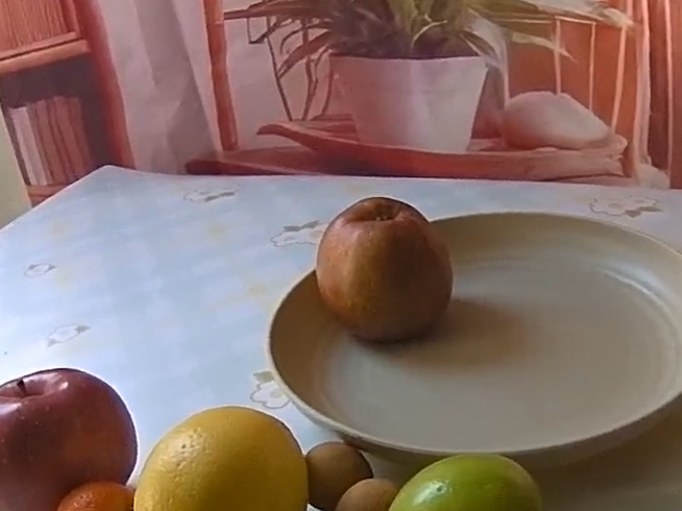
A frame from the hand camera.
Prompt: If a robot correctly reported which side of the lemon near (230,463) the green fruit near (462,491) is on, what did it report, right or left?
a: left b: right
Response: b

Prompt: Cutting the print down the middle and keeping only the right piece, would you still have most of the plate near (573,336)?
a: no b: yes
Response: b

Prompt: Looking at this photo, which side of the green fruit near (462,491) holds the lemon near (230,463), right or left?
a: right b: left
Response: b

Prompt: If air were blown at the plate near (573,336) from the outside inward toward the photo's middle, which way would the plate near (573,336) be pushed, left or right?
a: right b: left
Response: b

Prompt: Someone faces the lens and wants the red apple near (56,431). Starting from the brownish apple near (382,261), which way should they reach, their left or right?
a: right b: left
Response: a

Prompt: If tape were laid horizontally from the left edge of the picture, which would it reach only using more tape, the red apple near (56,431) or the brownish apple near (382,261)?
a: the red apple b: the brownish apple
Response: b

